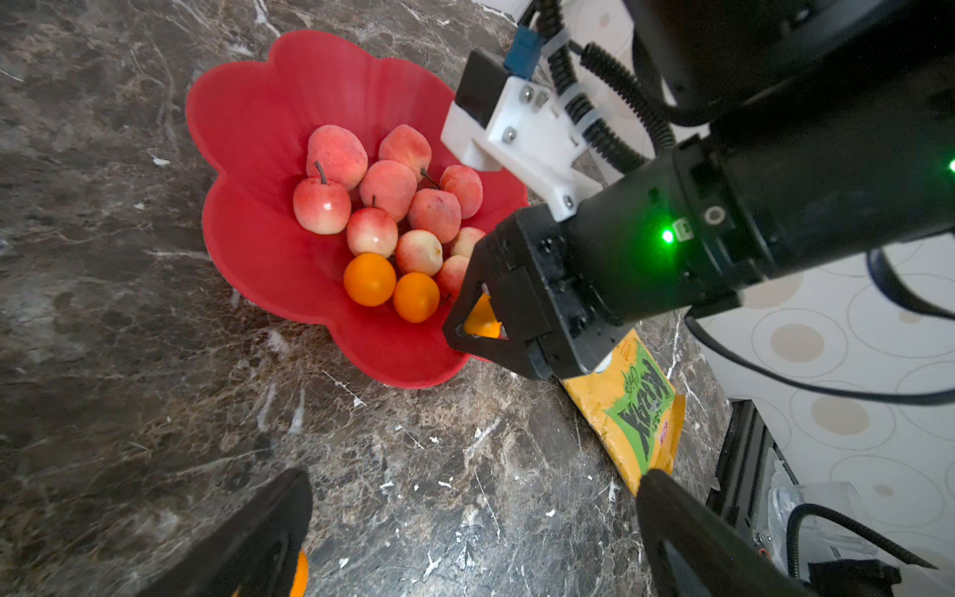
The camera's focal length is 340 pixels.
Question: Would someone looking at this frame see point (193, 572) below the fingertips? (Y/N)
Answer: Y.

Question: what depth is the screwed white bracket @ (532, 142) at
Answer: 16.4 cm.

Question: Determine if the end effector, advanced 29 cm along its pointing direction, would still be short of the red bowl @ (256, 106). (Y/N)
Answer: N.

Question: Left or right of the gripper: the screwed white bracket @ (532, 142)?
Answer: Right.

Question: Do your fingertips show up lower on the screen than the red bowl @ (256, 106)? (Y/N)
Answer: Y.

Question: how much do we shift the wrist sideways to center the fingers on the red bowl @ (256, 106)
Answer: Left by 13.2 cm.

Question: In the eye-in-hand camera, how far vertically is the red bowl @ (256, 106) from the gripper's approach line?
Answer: Up by 9.4 cm.

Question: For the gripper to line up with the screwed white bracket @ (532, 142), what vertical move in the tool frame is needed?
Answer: Up by 7.8 cm.

